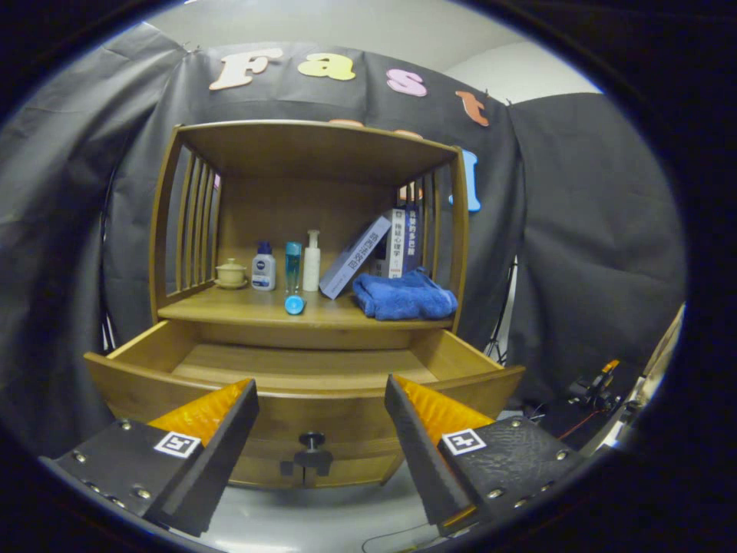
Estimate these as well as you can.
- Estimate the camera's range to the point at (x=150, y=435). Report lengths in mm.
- Around 47 mm.
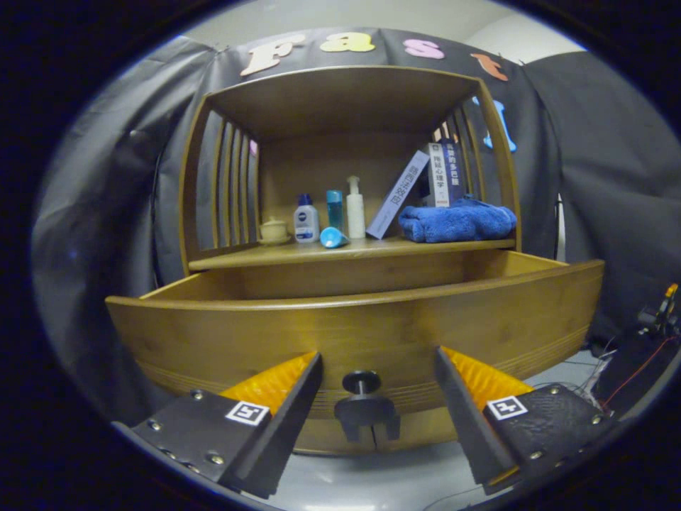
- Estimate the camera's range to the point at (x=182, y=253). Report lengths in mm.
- Around 327 mm.
